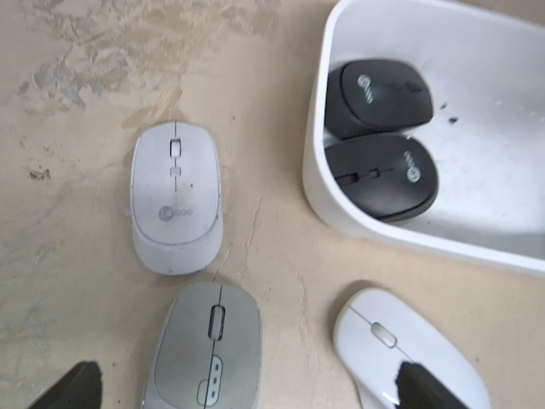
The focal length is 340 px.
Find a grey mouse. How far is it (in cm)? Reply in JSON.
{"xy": [203, 388], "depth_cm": 17.0}
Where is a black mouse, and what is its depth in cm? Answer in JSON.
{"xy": [379, 94], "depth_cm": 23.4}
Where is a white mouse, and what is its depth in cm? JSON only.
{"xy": [176, 176], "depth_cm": 20.6}
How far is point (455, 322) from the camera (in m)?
0.23
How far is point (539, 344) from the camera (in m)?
0.23
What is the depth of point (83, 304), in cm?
20.5
